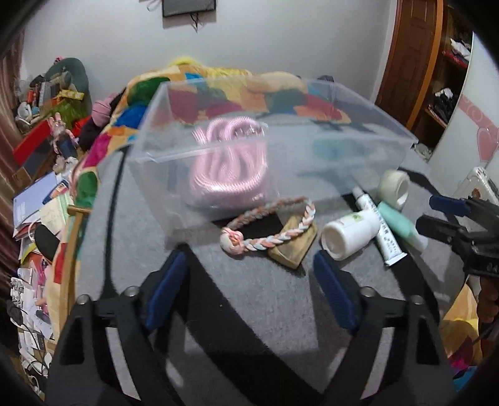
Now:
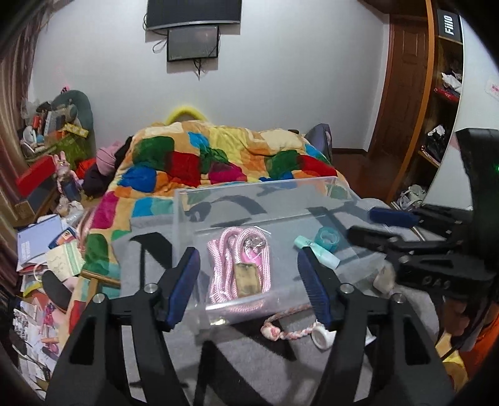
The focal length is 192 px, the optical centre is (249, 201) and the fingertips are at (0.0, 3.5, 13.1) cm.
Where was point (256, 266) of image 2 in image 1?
[248, 151]
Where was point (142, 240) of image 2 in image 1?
[125, 150]
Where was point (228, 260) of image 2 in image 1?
[215, 149]
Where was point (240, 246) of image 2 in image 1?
[231, 134]
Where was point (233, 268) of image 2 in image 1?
[220, 154]
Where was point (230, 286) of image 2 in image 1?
[215, 172]
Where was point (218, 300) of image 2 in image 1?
[200, 185]
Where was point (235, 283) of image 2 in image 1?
[221, 168]
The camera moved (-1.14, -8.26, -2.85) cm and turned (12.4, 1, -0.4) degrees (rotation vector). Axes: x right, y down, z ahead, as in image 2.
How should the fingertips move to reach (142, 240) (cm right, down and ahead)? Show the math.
Same point in image 1: (125, 150)
Lens distortion: too large to triangulate
Depth ~ 25.4 cm
Right of the camera ~ -16.1 cm
Down from the camera ~ 5.9 cm
From the fingertips = (right, down, depth) - fingertips = (-16.1, 5.9, 25.4) - (0.0, 3.5, 13.1) = (-16.1, 2.4, 12.3) cm
Between the fingers? no
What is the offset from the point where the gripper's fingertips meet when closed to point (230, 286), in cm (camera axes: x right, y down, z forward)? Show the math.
Same point in image 1: (215, 172)
Lens distortion: too large to triangulate
Depth ~ 19.0 cm
Right of the camera ~ -2.1 cm
Down from the camera ~ 9.0 cm
From the fingertips = (right, down, depth) - fingertips = (-2.1, 9.0, 19.0) - (0.0, 3.5, 13.1) = (-2.1, 5.5, 5.9) cm
Between the fingers? no
